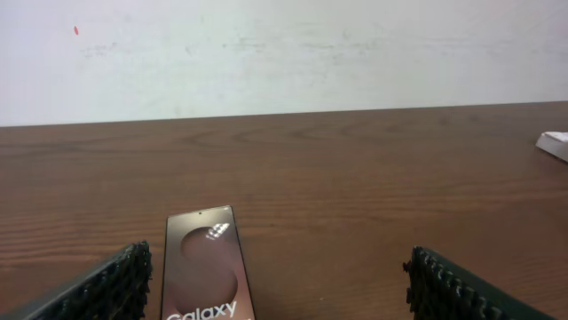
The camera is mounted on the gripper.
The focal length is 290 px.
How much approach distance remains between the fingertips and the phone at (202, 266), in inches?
5.4
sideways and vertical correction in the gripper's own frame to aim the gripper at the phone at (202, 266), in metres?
left by 0.082, down by 0.146
